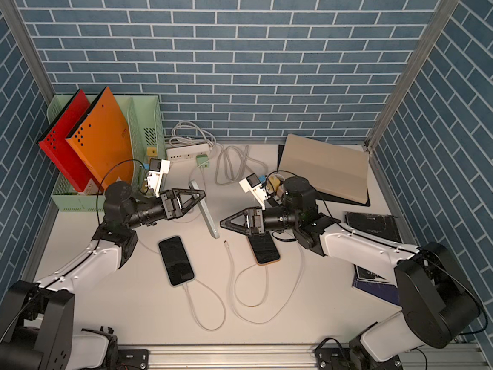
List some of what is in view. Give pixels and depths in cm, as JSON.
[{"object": "right phone pink case", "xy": [263, 245], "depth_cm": 94.3}, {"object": "coiled white power cord", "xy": [230, 163], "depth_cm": 117.8}, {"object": "red file folder", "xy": [54, 140], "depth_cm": 84.4}, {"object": "aluminium front rail", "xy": [424, 364], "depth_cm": 68.8}, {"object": "white power strip", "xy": [190, 154], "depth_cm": 115.9}]
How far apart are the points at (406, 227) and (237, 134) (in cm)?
67.6
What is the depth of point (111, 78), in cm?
105.3
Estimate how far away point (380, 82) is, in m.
1.071
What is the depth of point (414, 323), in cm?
47.5
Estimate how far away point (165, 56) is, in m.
0.991
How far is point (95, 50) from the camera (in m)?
0.974
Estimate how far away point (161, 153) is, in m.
1.131
